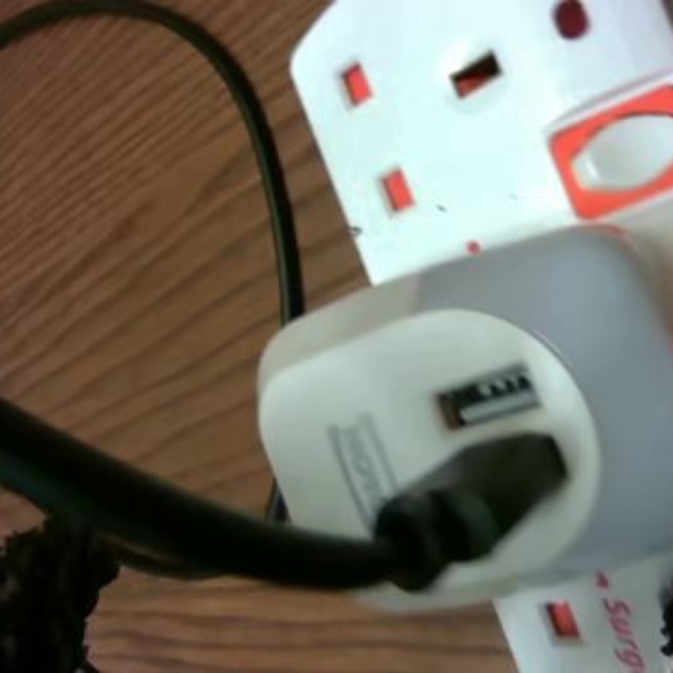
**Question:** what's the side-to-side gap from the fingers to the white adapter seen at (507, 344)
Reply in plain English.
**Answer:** That's 1.4 centimetres to the right.

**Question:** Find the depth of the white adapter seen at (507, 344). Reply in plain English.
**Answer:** Close to 7.4 centimetres.

